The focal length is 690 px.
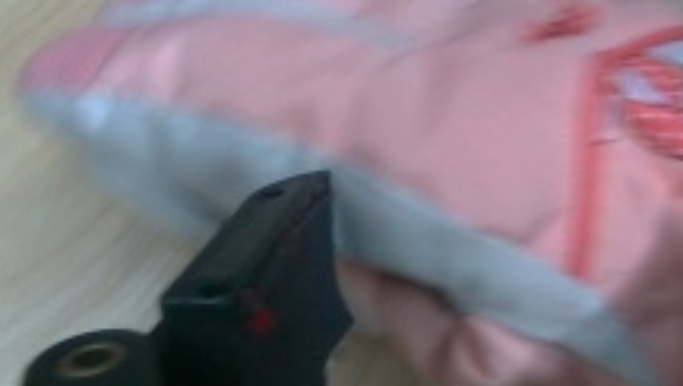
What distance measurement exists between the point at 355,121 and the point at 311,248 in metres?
0.033

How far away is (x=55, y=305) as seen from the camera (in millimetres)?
191

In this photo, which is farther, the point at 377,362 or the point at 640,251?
the point at 377,362

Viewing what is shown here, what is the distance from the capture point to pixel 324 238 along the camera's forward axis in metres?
0.097

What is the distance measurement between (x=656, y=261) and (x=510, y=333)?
1.08 inches

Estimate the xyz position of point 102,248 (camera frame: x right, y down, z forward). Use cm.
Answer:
(-6.1, 1.5, 19.5)

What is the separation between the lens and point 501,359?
109mm

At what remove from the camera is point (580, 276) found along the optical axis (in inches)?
3.96

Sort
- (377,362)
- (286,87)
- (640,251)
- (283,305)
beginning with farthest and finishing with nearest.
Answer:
1. (377,362)
2. (286,87)
3. (640,251)
4. (283,305)

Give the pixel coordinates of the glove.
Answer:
(466, 140)

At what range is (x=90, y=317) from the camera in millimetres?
189

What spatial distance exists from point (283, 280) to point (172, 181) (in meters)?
0.071

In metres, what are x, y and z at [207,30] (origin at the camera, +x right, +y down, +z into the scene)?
(-0.026, -0.033, 0.148)

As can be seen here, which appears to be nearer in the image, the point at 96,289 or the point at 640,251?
the point at 640,251

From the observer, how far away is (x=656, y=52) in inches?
4.71

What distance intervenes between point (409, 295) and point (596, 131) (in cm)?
4.1

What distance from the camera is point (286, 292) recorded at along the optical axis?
0.275ft

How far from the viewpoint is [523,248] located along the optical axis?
4.06 inches
